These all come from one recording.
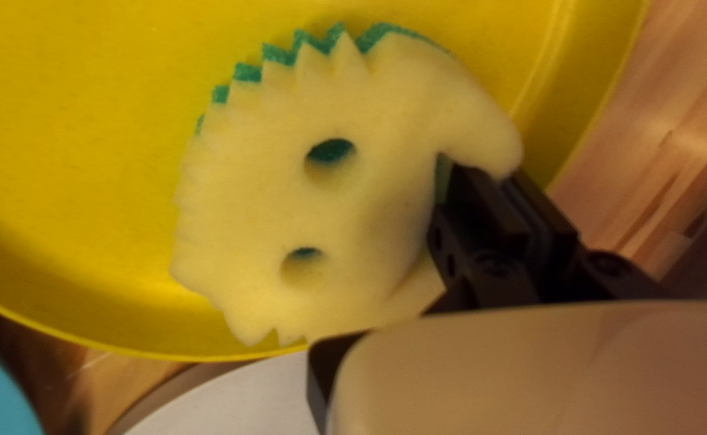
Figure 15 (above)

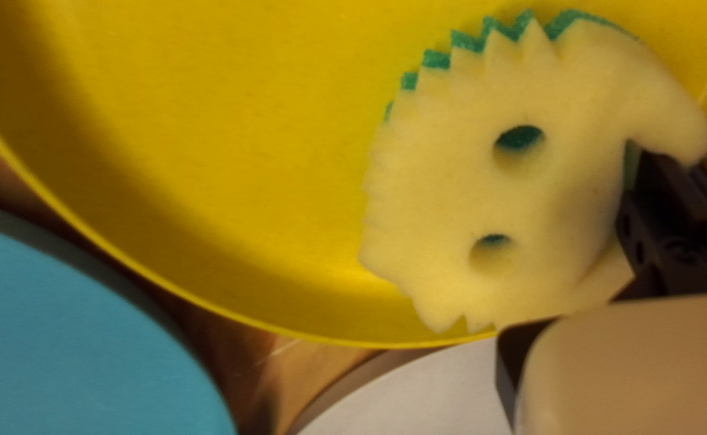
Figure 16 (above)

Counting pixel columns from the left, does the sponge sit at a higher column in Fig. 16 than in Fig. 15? yes
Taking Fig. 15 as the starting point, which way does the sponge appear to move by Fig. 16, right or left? right
